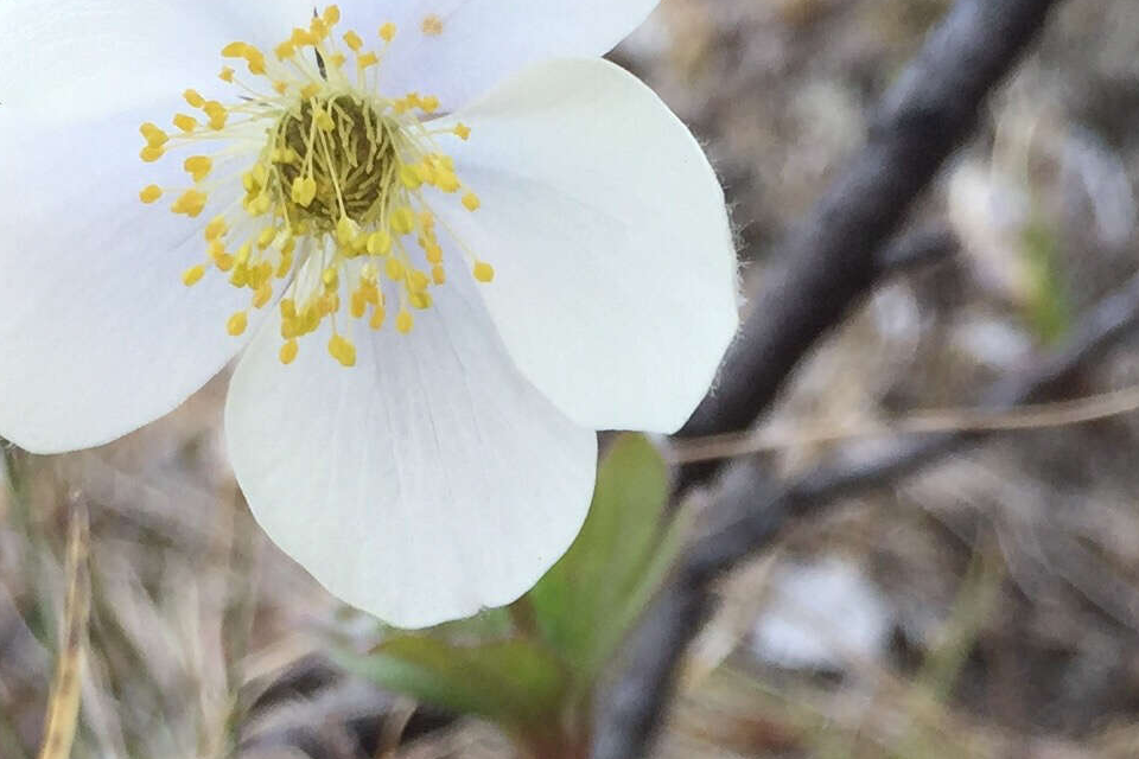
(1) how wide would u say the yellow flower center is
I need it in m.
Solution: 0.018m
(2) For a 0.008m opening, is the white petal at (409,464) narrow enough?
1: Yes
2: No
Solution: 2
